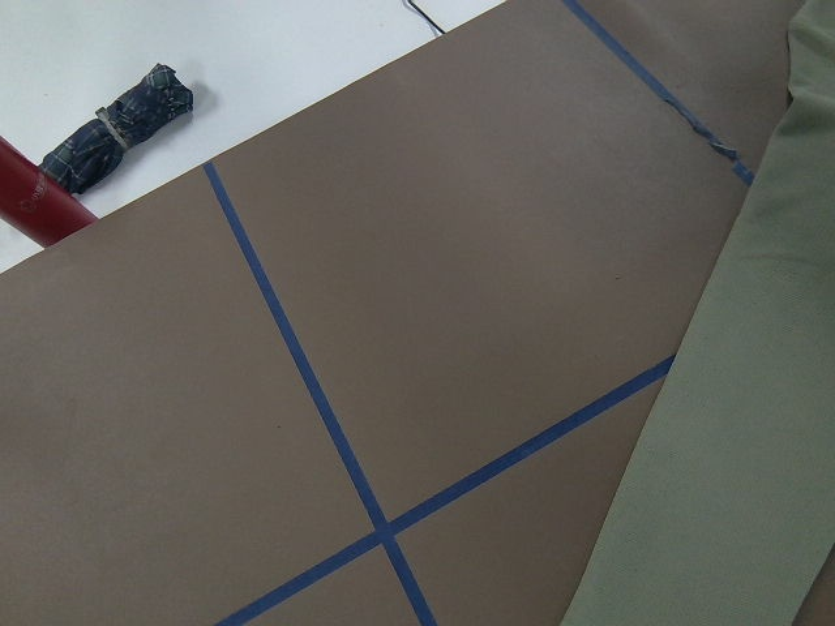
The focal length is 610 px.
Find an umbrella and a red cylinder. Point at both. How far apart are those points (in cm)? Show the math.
Umbrella: pixel (91, 153), depth ≈ 73.6 cm
Red cylinder: pixel (35, 205), depth ≈ 61.9 cm
Difference in the image plane ≈ 8.5 cm
Depth difference = 73.6 - 61.9 = 11.7 cm
Straight-line distance = √(difference in the image plane² + depth difference²) = √(8.5² + 11.7²) = 14.5 cm
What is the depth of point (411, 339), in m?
0.50
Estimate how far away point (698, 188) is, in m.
0.51
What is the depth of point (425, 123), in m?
0.58
